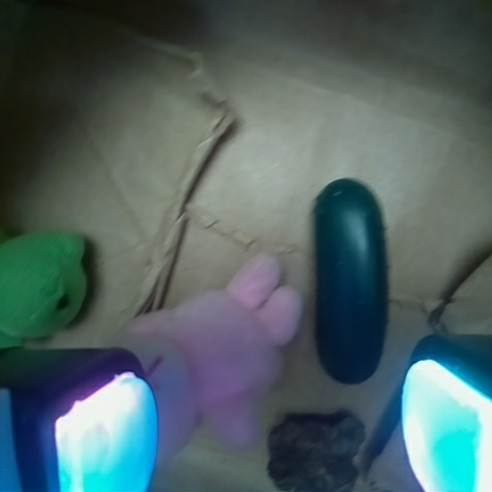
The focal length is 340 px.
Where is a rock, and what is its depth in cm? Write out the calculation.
Position in the image: (315, 449)
Endpoints: (269, 451), (358, 451)
Span in the image = 358 - 269 = 89 px
Real span ≈ 3.5 cm
Depth = focal length * real span / span in the image = 340 * 3.5 / 89 = 13.4 cm
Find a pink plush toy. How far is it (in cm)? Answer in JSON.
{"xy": [220, 359], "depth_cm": 10.2}
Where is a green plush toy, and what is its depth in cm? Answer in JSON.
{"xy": [15, 288], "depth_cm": 10.3}
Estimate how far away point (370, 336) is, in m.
0.115
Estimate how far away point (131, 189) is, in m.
0.130
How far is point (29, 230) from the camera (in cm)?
13.4
